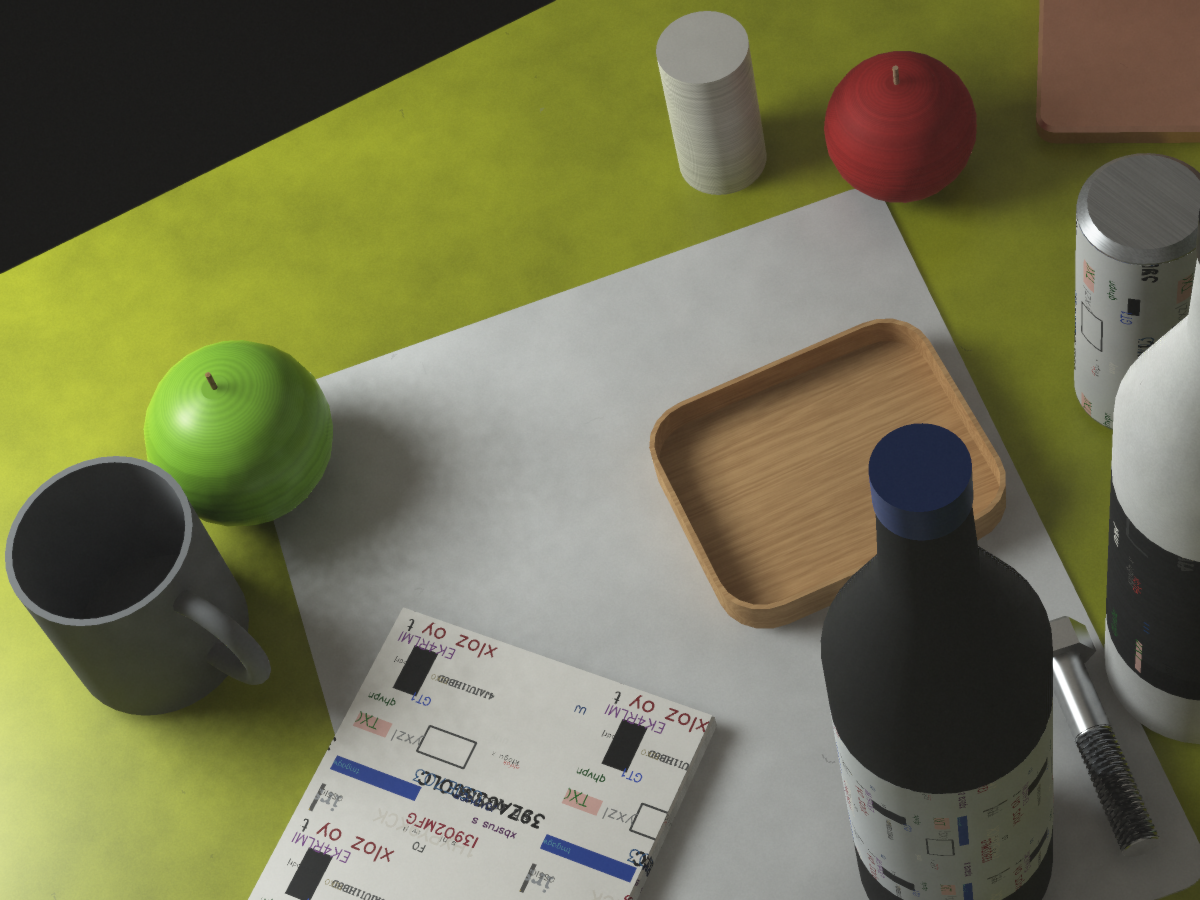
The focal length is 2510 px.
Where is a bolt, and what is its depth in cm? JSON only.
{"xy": [1098, 739], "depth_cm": 97.9}
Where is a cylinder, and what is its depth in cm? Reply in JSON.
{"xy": [712, 102], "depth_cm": 111.2}
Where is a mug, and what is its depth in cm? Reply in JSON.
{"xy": [114, 562], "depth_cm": 110.3}
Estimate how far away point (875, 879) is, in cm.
94.4
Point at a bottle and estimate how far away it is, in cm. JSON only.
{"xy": [941, 692], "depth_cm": 79.4}
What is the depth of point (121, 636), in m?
1.013
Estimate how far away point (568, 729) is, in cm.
102.8
